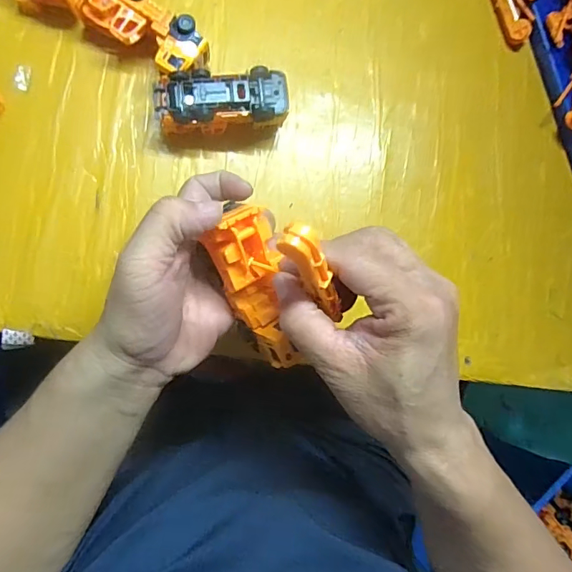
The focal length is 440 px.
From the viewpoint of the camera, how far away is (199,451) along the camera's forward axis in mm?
359

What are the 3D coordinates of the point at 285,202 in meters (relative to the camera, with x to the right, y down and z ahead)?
(-0.001, -0.072, 0.378)

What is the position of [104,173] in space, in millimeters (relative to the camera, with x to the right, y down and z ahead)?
(-150, -92, 350)

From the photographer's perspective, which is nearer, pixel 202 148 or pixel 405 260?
pixel 405 260

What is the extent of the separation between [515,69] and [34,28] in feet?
1.428

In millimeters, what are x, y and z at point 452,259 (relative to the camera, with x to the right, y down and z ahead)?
(148, -24, 402)

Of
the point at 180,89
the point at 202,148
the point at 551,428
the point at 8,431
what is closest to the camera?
the point at 8,431

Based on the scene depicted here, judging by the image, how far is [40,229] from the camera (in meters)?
0.341

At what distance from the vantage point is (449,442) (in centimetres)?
24.3

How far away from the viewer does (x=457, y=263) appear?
0.404 m

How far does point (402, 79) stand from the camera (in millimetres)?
402

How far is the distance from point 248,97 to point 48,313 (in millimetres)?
230

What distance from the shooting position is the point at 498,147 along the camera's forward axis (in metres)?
0.420

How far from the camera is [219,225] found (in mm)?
238

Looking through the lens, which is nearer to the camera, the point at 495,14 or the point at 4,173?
the point at 4,173

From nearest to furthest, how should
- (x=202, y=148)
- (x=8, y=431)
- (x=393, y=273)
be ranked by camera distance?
1. (x=393, y=273)
2. (x=8, y=431)
3. (x=202, y=148)

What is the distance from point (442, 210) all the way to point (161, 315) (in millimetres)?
285

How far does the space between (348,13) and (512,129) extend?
187 mm

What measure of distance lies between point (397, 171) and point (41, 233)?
1.010ft

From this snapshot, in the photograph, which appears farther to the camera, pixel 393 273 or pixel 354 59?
pixel 354 59

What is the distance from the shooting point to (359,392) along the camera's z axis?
23.1cm

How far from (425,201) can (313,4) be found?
0.206 metres

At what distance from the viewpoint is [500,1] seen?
1.365ft
